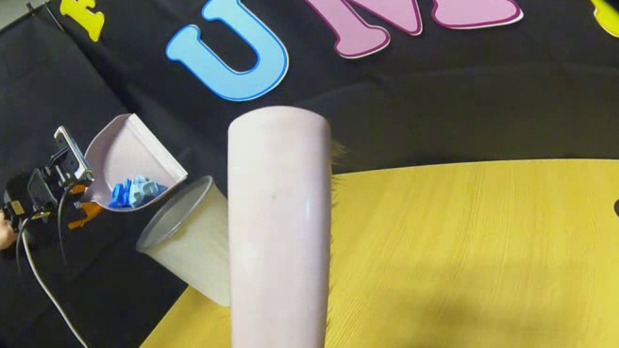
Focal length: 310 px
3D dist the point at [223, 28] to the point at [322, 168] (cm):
76.1
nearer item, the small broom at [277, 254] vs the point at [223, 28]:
small broom at [277, 254]
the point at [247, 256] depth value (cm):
9.1
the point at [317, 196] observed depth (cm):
9.7
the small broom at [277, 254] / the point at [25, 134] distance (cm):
133.0
